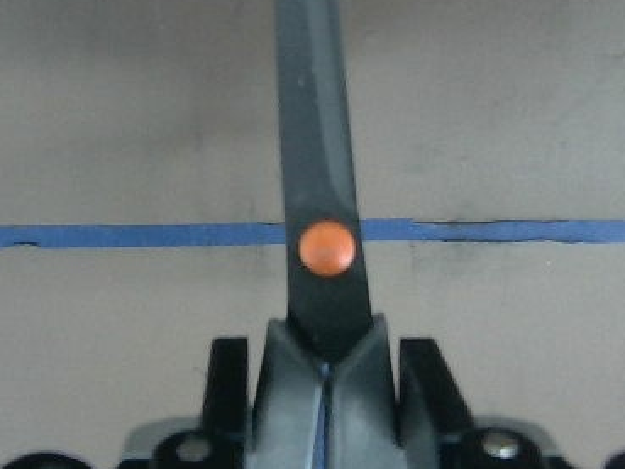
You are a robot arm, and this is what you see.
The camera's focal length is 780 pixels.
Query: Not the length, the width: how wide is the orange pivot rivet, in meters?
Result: I'd say 0.01 m.
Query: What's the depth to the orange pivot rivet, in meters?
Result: Maybe 0.15 m.
